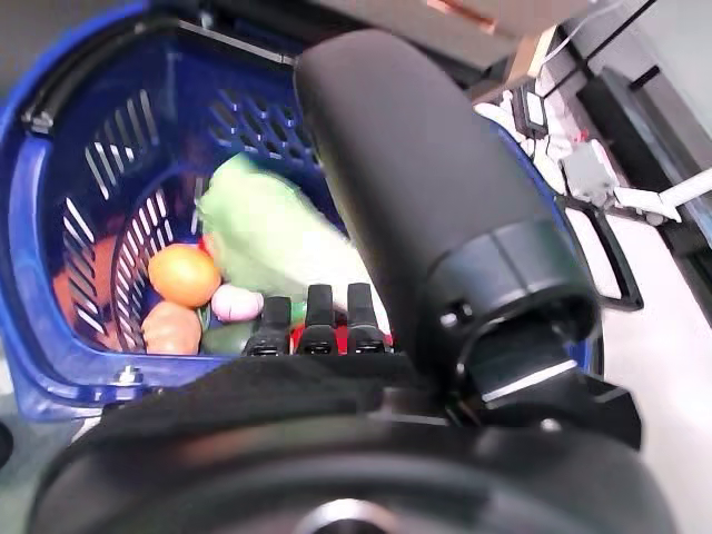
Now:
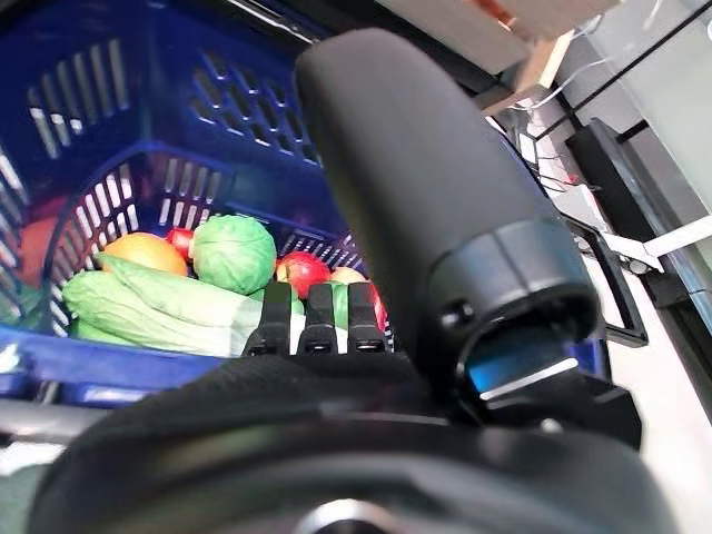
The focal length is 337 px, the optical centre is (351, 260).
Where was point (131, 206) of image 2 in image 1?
[167, 221]
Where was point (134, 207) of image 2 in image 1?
[168, 221]
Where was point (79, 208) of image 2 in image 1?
[128, 231]
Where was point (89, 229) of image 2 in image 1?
[136, 248]
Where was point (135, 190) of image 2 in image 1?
[169, 207]
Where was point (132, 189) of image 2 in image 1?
[167, 207]
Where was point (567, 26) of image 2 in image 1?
[550, 22]
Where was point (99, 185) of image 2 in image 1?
[141, 207]
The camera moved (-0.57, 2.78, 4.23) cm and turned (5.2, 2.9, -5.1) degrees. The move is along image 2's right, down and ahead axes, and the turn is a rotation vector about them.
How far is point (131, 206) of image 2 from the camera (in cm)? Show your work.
In image 1: (167, 221)
Lens distortion: small
Without the rotation = (167, 221) rotated by (-5.2, -2.9, 5.1) degrees = (149, 234)
Parallax in y = 234 - 206 = 28 px
Pixels from centre = 234 - 260 = -26 px
Depth = (focal length * move down - pixels from centre * move ahead) / parallax = (337 * 2.78 - (-26) * 4.23) / 28 = (936.86 - (-109.98)) / 28 = 1046.84 / 28 = 37.4 cm
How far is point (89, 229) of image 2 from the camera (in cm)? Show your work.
In image 1: (136, 248)
Lens distortion: small
Without the rotation = (136, 248) rotated by (-5.2, -2.9, 5.1) degrees = (112, 258)
Parallax in y = 258 - 229 = 29 px
Pixels from centre = 258 - 260 = -2 px
Depth = (focal length * move down - pixels from centre * move ahead) / parallax = (337 * 2.78 - (-2) * 4.23) / 29 = (936.86 - (-8.46)) / 29 = 945.32 / 29 = 32.6 cm
